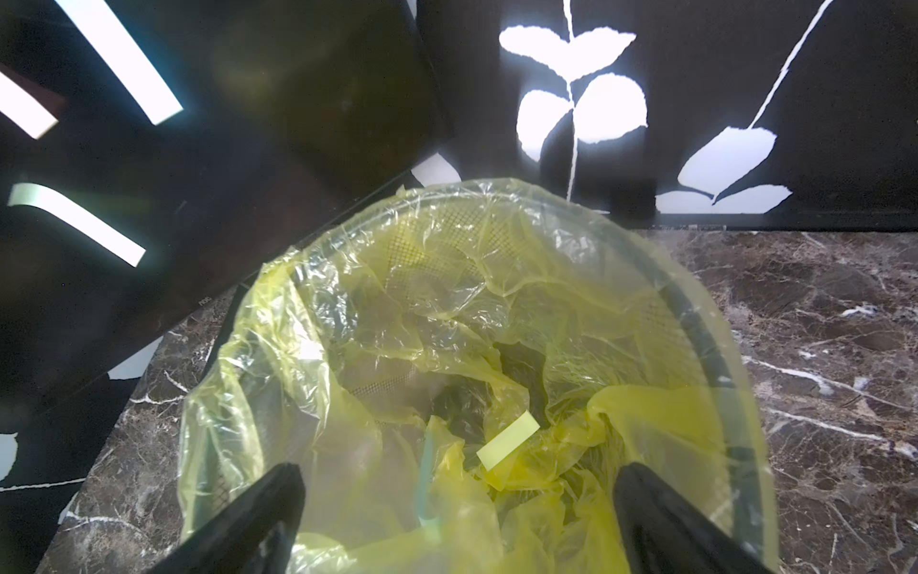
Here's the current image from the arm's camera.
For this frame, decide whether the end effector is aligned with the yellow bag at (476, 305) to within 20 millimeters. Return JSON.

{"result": false}

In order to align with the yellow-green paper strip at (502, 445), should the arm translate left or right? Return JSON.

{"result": "right"}

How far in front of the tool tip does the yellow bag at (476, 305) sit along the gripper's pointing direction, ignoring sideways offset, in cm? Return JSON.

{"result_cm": 17.8}

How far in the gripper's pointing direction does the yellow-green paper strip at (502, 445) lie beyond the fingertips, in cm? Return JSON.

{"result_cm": 16.5}

